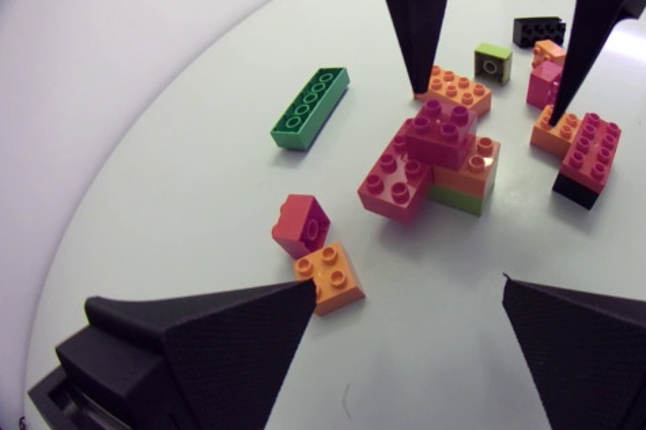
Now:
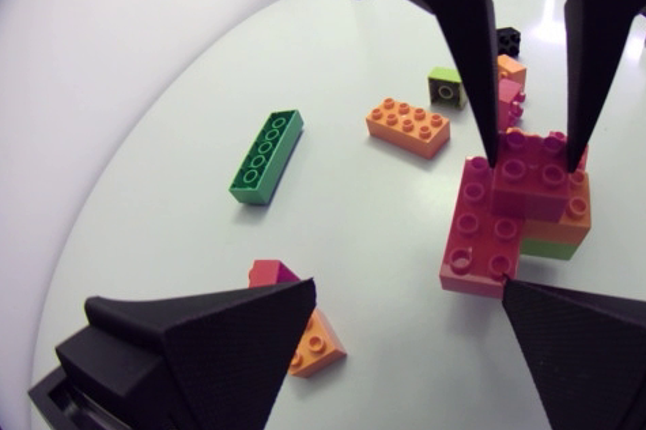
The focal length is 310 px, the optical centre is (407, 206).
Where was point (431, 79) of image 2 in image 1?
[477, 53]
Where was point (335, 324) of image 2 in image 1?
[356, 263]
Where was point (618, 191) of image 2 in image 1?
[645, 181]
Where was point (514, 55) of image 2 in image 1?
[559, 42]
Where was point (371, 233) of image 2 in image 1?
hidden
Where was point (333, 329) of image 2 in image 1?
[355, 268]
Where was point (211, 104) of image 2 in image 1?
[258, 57]
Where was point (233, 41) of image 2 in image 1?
[284, 2]
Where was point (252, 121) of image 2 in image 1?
[302, 74]
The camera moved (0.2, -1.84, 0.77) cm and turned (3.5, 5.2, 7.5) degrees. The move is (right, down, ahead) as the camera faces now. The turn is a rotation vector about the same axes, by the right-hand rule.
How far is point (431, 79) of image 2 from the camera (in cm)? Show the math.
Match in image 1: (477, 53)
Lens distortion: too large to triangulate
Depth by eye ≈ 25.5 cm
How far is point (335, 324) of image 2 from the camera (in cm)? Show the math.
Match in image 1: (356, 263)
Lens distortion: too large to triangulate
Depth by eye ≈ 17.4 cm
